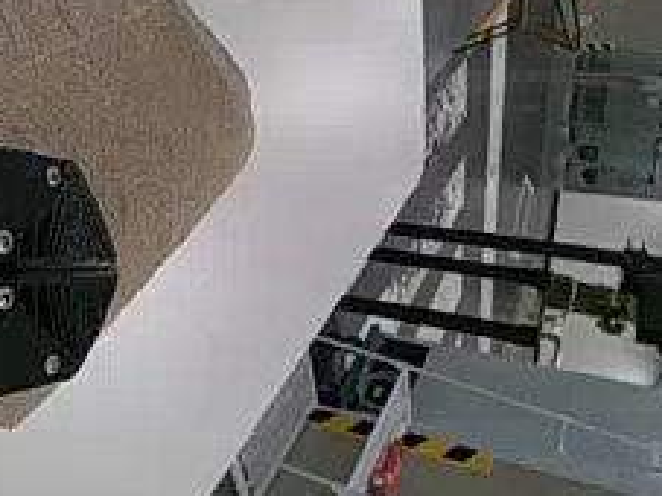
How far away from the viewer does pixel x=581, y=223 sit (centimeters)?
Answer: 1000.5 centimeters
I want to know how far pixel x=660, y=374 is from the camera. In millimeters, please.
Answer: 9041 millimeters
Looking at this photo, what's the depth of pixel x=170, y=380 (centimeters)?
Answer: 39.7 centimeters
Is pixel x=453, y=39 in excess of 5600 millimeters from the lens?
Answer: No
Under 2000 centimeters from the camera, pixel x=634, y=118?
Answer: Yes
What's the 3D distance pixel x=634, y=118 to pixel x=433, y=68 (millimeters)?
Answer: 6652 millimeters
